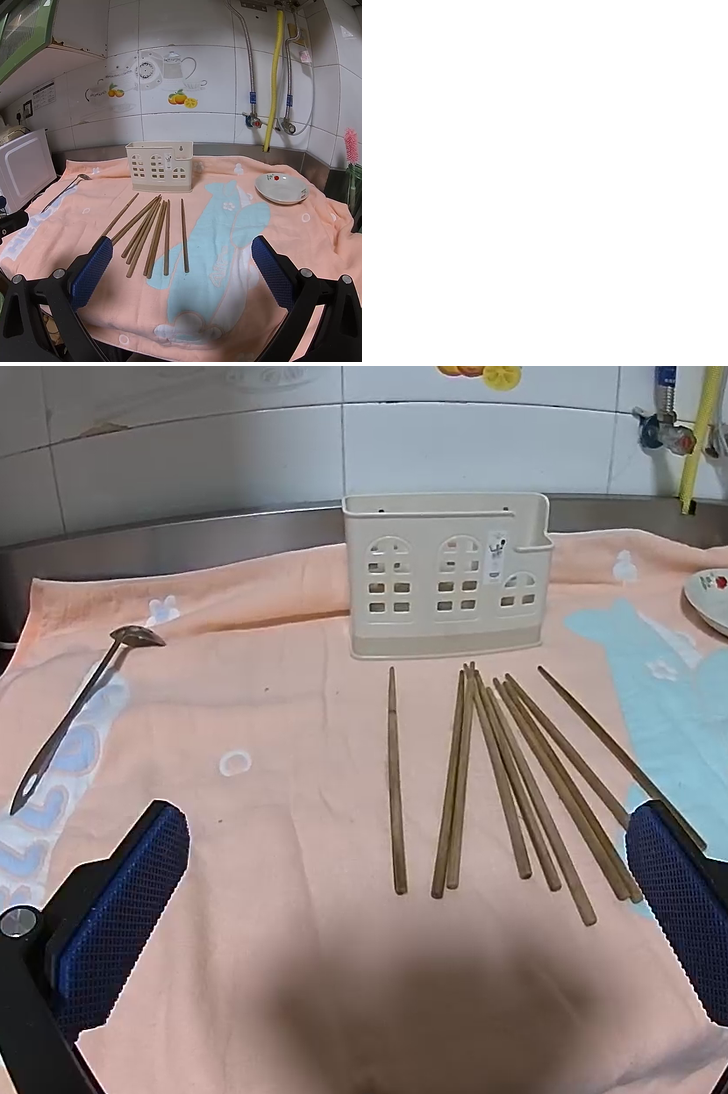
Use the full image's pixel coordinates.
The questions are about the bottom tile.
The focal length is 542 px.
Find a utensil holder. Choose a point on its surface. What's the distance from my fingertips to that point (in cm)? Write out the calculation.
Where the fingertips would meet: pixel (407, 794), depth ≈ 13.1 cm
Utensil holder: pixel (449, 578), depth ≈ 48.0 cm
Forward = object depth - fingertip depth = 48.0 - 13.1 = 34.9 cm
Right of the fingertips ≈ 3.6 cm
Down from the fingertips ≈ -10.1 cm
Distance = √(forward² + right² + down²) = √(34.9² + 3.6² + (-10.1)²) = 36.5 cm
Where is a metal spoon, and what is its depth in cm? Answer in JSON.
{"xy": [63, 726], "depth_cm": 38.9}
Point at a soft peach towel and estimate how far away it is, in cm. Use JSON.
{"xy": [264, 789], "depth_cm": 36.4}
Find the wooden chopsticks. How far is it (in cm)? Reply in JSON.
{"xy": [504, 778], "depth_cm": 37.3}
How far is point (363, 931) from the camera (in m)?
0.271
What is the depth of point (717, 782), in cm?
36.3
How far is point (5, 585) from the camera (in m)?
0.503
